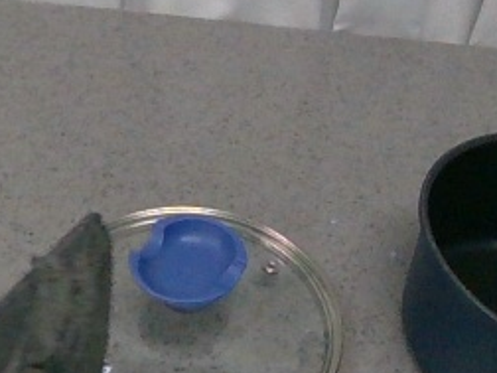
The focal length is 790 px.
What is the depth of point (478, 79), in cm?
67.5
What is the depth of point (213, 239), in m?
0.421
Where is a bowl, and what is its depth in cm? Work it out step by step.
Position in the image: (192, 261)
Edge pixels: (153, 297), (224, 225)
Size in pixels = √((224 - 153)² + (297 - 225)²) = 101 px
Real size ≈ 5.5 cm
Distance = focal length · real size / size in pixels = 790 · 5.5 / 101 = 43.0 cm
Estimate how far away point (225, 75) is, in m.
0.653
